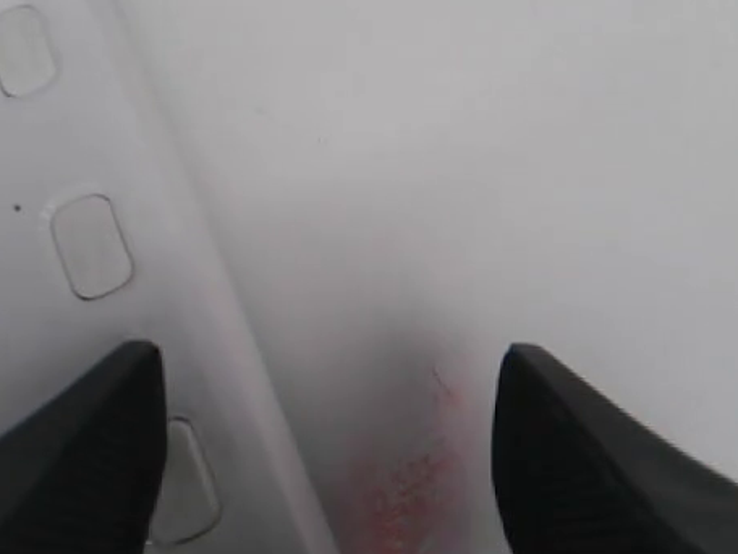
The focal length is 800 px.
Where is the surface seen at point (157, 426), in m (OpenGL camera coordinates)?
(-0.031, -0.022, -0.117)

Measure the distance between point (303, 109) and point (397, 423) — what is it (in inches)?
2.62

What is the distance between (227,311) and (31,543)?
0.074 metres

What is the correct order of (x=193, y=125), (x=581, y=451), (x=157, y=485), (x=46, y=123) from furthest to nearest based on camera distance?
(x=193, y=125) > (x=46, y=123) > (x=157, y=485) > (x=581, y=451)

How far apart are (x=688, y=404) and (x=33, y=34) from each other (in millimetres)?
138

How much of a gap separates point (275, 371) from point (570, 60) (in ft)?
0.282

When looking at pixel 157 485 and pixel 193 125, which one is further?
pixel 193 125

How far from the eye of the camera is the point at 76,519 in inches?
3.35

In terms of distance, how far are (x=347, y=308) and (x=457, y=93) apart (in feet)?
0.163

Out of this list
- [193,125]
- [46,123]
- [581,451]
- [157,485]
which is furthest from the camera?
[193,125]

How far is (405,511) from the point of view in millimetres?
151

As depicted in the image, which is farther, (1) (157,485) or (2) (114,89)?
(2) (114,89)

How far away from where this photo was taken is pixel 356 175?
16.2cm

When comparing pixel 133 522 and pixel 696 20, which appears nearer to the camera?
pixel 133 522

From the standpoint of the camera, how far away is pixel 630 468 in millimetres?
85

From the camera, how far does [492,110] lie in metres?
0.162

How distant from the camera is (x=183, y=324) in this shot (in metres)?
0.134

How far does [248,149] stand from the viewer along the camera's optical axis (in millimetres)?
165

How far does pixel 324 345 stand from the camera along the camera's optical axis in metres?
0.157

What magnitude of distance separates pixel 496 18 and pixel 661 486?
4.39 inches

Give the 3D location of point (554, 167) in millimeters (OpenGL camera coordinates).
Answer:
(36, 22, -159)

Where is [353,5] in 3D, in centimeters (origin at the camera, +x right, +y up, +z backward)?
(-0.3, 5.8, -16.8)

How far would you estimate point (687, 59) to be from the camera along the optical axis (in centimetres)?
16.0
